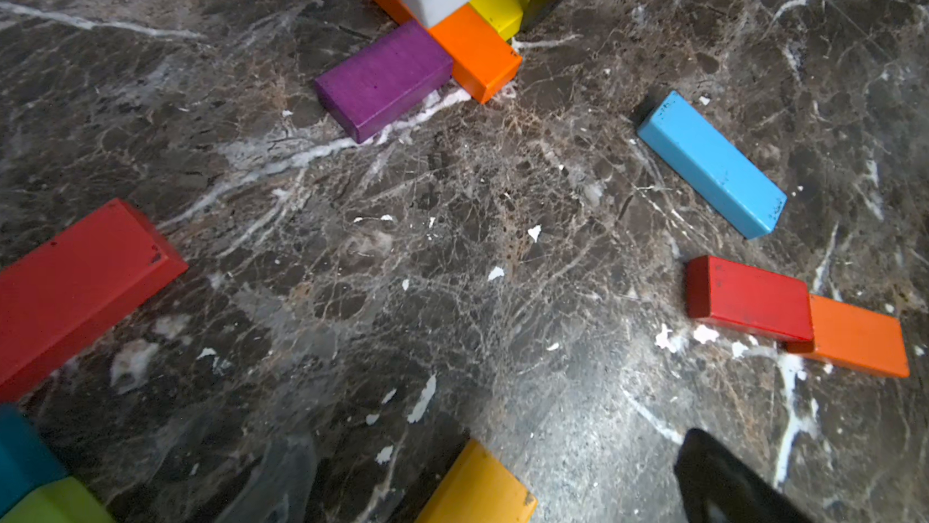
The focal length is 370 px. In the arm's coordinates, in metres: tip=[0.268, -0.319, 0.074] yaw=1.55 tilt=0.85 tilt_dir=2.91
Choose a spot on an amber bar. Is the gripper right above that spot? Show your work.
Amber bar: pixel (460, 512)
Going straight down, the gripper lands at: (454, 423)
Error right in the picture ≈ 0.001 m
Error up in the picture ≈ -0.025 m
Picture right, in the arm's axes = (cos(yaw), sin(yaw)) = (cos(1.55), sin(1.55)) = (0.021, 1.000)
Picture up, in the arm's axes = (-sin(yaw), cos(yaw)) = (-1.000, 0.021)
Move = error right × picture right + error up × picture up = 0.001 × (0.021, 1.000) + (-0.025) × (-1.000, 0.021) = (0.025, 0.000) m
Target = tip + move = (0.268, -0.319) + (0.025, 0.000) = (0.293, -0.319) m
Distance to move = √(0.025² + 0.000²) = 0.025 m
Lined up (within 0.02 m)? 0.025 ≥ 0.02, so no
